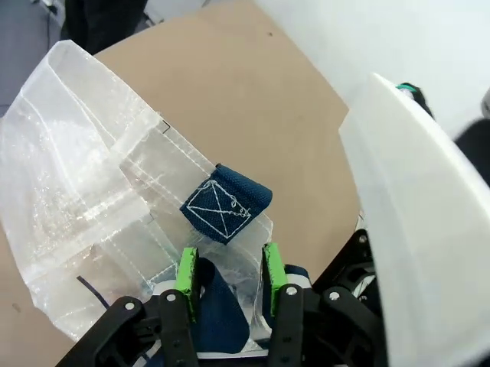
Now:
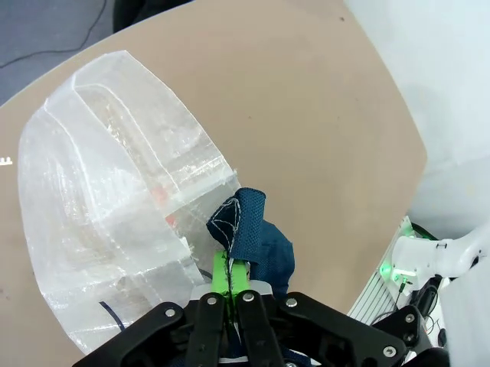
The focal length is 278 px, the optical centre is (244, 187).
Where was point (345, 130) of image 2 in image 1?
[285, 135]
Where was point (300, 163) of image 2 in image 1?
[247, 172]
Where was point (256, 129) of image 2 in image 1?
[200, 147]
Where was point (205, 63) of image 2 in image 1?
[143, 95]
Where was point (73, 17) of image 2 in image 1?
[17, 77]
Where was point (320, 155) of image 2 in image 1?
[265, 162]
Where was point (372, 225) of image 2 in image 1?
[332, 218]
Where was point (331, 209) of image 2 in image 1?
[287, 210]
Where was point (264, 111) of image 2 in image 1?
[204, 130]
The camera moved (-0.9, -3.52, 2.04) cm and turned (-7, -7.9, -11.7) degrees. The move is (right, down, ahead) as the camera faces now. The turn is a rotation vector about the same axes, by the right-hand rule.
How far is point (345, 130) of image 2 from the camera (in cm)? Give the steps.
Same point in image 1: (285, 135)
Lens distortion: too large to triangulate
Estimated depth: about 49.4 cm
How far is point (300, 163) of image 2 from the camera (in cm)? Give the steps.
Same point in image 1: (247, 172)
Lens distortion: small
With the camera's turn undone = (247, 172) rotated by (7, 7.9, 11.7) degrees = (292, 142)
Parallax in y = 142 - 163 = -21 px
Pixels from centre = 142 - 187 = -45 px
Depth = (focal length * move down - pixels from centre * move ahead) / parallax = (278 * (-3.52) - (-45) * 2.04) / (-21) = (-978.56 - (-91.8)) / (-21) = -886.76 / (-21) = 42.2 cm
